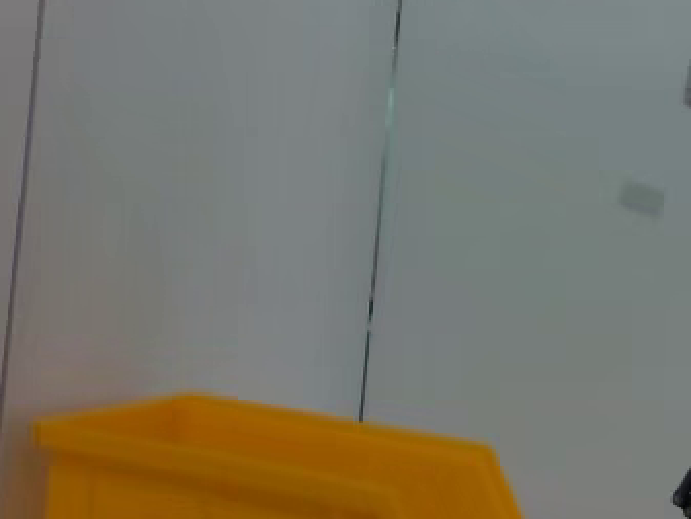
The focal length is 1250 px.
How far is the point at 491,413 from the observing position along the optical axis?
94.5 cm

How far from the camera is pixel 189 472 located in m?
0.560

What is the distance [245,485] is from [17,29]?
248mm

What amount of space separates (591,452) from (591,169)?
0.203 m

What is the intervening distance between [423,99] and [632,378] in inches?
10.22

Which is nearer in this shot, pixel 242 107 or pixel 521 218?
pixel 242 107

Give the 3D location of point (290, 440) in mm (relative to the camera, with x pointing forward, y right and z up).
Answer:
(683, -30, -97)

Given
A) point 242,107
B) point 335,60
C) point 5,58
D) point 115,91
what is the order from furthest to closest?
point 335,60
point 242,107
point 115,91
point 5,58

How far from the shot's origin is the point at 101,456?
22.81 inches

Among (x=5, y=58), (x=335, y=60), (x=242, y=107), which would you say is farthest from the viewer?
(x=335, y=60)

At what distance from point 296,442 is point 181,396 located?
0.074m

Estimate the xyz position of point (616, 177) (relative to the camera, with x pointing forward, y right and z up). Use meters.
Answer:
(0.909, 0.194, 0.060)

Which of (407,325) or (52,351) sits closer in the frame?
(52,351)

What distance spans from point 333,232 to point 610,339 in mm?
212

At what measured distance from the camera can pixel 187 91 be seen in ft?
2.425

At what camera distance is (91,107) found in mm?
661

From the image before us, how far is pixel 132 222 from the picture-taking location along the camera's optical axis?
706mm

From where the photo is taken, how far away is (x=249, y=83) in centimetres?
79.9

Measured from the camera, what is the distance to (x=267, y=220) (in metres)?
0.837

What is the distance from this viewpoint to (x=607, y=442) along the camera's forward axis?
2.984ft

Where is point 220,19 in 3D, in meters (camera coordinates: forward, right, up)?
(0.762, -0.077, 0.149)

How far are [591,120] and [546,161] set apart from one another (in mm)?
44
